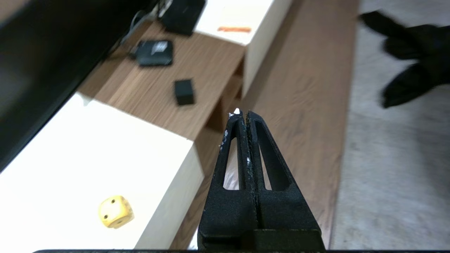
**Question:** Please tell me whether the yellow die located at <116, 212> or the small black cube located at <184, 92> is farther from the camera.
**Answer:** The small black cube.

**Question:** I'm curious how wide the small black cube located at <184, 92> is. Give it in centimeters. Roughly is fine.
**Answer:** Roughly 4 cm.

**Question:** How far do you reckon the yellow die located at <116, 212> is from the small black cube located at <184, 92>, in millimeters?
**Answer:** Roughly 289 mm.

